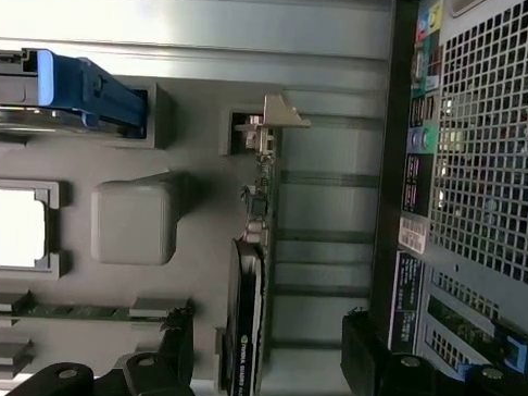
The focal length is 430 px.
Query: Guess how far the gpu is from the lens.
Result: 222 mm.
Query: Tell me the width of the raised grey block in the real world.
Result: 30 mm.
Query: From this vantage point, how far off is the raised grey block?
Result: 150 mm.
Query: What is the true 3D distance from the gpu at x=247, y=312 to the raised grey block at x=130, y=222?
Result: 97 mm.
